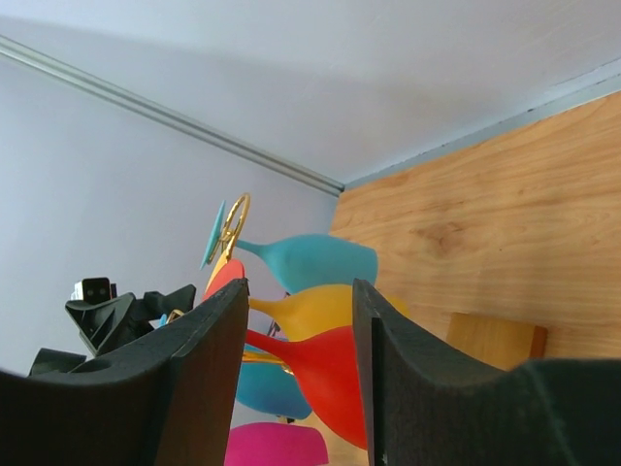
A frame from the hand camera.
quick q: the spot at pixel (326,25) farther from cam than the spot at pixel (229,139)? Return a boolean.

false

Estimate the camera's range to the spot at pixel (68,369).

54.4 centimeters

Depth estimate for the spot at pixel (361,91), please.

64.5 centimeters

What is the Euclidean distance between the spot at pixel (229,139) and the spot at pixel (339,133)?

29.4 centimeters

